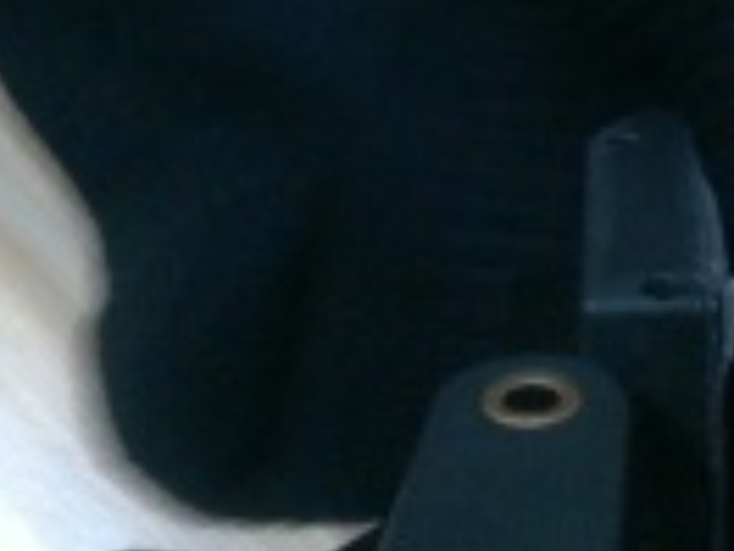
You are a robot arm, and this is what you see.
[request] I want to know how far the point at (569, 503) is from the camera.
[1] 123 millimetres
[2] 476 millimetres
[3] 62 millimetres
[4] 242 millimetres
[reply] [3]
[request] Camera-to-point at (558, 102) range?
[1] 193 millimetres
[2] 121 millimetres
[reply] [2]
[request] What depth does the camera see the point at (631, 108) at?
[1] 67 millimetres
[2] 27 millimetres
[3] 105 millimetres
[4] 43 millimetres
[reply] [3]
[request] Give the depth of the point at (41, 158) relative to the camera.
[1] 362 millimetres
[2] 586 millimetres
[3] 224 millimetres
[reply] [3]
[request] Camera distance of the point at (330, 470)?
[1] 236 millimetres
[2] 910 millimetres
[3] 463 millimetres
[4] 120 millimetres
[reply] [4]
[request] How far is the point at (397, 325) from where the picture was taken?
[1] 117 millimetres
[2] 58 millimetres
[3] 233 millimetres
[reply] [1]
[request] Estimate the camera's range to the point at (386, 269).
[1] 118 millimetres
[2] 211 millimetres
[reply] [1]
